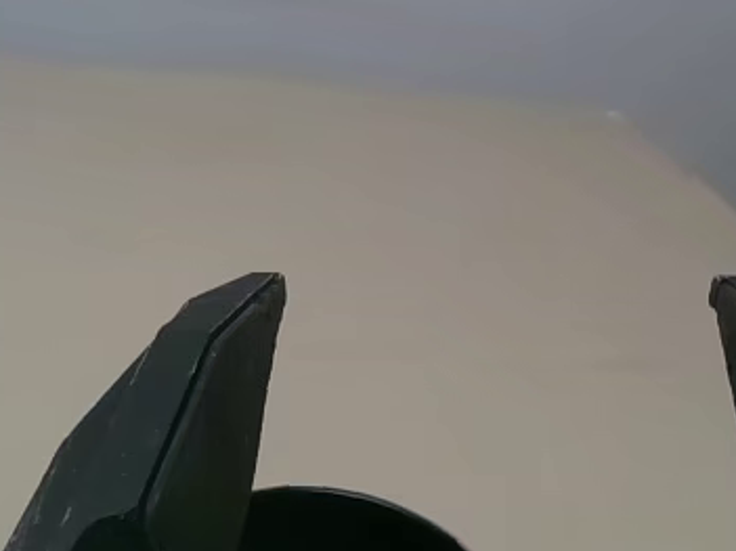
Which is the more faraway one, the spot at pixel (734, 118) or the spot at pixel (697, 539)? The spot at pixel (734, 118).
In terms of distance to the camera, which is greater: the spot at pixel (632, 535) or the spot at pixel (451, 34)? The spot at pixel (451, 34).
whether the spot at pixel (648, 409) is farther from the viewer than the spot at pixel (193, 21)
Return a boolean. False
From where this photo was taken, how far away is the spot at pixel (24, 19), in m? 1.35 meters.
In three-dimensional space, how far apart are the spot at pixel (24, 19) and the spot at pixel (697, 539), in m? 1.33 meters.
